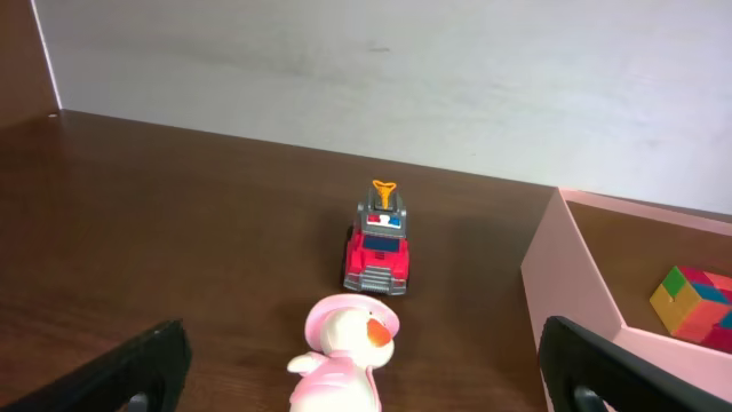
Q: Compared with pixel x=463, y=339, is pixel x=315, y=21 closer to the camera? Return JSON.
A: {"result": false}
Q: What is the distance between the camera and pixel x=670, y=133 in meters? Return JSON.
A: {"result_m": 0.562}
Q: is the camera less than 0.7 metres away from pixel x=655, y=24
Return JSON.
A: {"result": true}
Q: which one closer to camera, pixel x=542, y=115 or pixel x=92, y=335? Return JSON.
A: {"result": "pixel x=92, y=335"}
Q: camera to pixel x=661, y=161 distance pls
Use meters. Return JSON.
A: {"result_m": 0.585}
